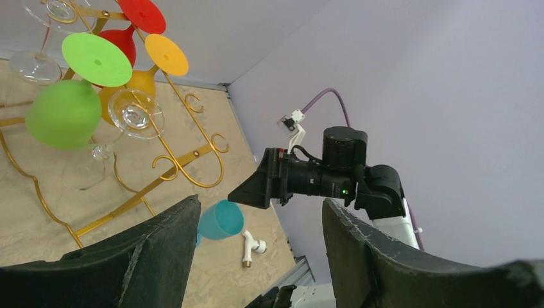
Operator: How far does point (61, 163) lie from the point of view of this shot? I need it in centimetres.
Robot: 56
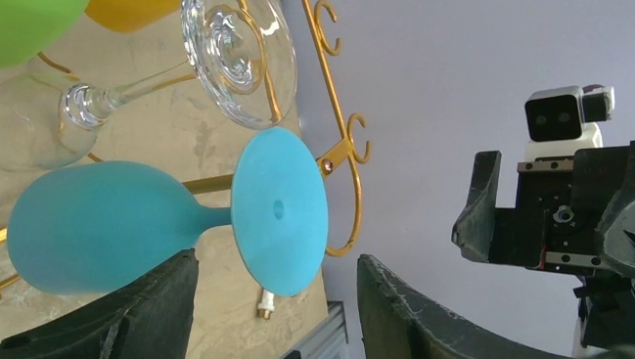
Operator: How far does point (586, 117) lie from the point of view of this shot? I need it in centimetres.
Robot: 36
